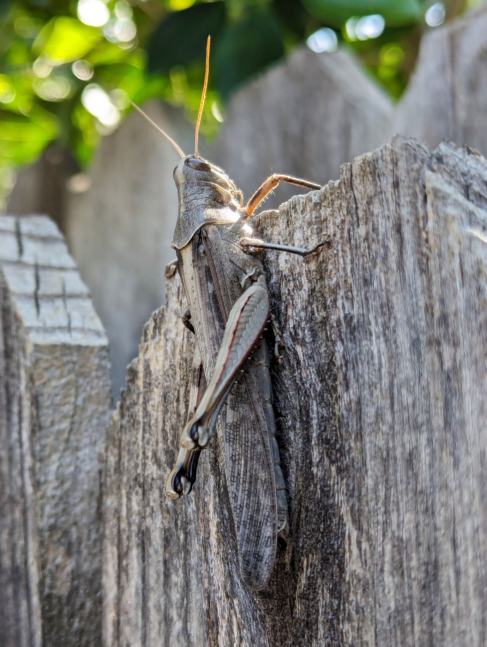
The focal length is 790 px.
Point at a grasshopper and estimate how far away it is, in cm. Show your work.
Position in the image: (231, 351)
Edges: (207, 40), (254, 587)
Apparent size = √((254 − 207)² + (587 − 40)²) = 549 px
Real size ≈ 6.2 cm
Depth = focal length × real size ÷ apparent size = 790 × 6.2 ÷ 549 = 8.9 cm
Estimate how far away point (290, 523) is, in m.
0.085
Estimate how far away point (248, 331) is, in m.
0.087
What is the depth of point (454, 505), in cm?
7.5
